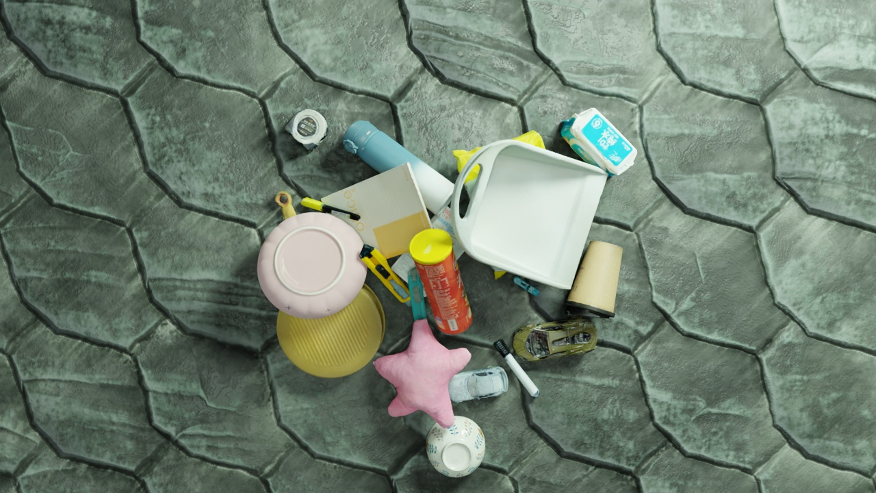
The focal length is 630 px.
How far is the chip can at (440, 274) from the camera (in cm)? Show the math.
Edge pixels: (426, 229), (457, 334)
Physical span across the line of sight ≈ 18.7 cm
Span in the image = √((457 - 426)² + (334 - 229)²) = 109 px
Depth = focal length · physical span / span in the image = 630 · 18.7 / 109 = 108.1 cm
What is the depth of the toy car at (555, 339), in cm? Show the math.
Edge pixels: (512, 346), (597, 332)
Physical span across the line of sight ≈ 16.1 cm
Span in the image = √((597 - 512)² + (346 - 332)²) = 86 px
Depth = focal length · physical span / span in the image = 630 · 16.1 / 86 = 117.9 cm
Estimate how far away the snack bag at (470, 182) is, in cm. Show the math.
Edge pixels: (462, 149), (498, 279)
Physical span across the line of sight ≈ 24.3 cm
Span in the image = √((498 - 462)² + (279 - 149)²) = 135 px
Depth = focal length · physical span / span in the image = 630 · 24.3 / 135 = 113.4 cm
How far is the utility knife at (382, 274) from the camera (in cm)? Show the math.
Edge pixels: (363, 247), (410, 302)
Physical span across the line of sight ≈ 13.0 cm
Span in the image = √((410 - 363)² + (302 - 247)²) = 72 px
Depth = focal length · physical span / span in the image = 630 · 13.0 / 72 = 113.8 cm
